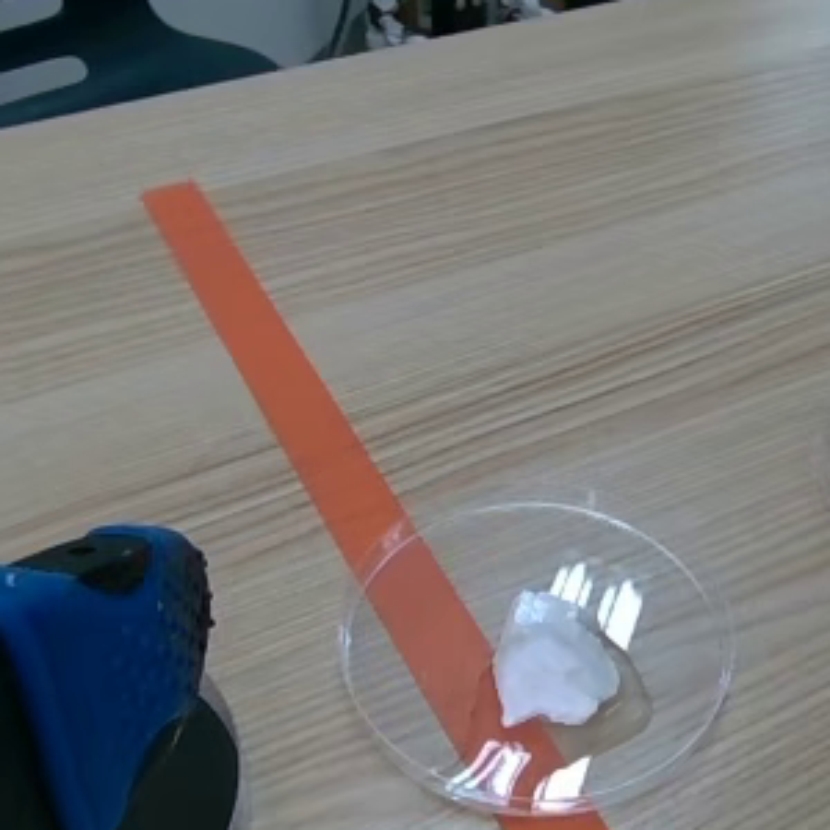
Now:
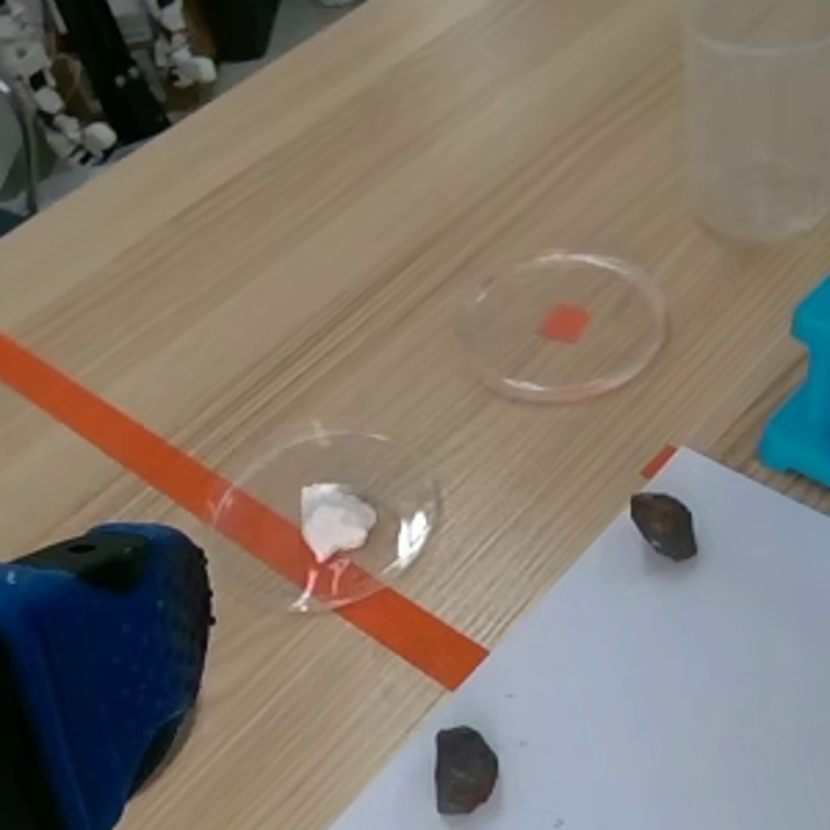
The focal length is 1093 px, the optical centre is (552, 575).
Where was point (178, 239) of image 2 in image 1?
[475, 155]
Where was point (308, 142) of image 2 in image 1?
[686, 97]
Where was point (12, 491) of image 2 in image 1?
[112, 410]
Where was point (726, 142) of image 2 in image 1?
out of view
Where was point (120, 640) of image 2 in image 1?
on the gripper
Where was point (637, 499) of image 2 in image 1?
out of view
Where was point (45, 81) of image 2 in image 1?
out of view
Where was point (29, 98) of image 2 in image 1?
out of view
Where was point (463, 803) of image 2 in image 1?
out of view
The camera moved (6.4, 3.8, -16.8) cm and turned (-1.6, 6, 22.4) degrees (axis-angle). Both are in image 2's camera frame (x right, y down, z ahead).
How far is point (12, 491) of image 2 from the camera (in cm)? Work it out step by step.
Same point in image 1: (112, 410)
Lens distortion: small
Corrected for the turn = (112, 410) rotated by (1.6, -6, -22.4) degrees = (-64, 583)
Parallax in y = 583 - 491 = 92 px
Pixels from centre = 583 - 575 = 8 px
Depth = (focal length × move down - pixels from centre × move ahead) / parallax = (1093 × 3.8 - 8 × (-16.8)) / 92 = (4153.4 - (-134.4)) / 92 = 4287.8 / 92 = 46.6 cm
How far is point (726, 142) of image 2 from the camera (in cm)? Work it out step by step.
Same point in image 1: out of view, so can't triangulate
Estimated depth ≈ 46.8 cm
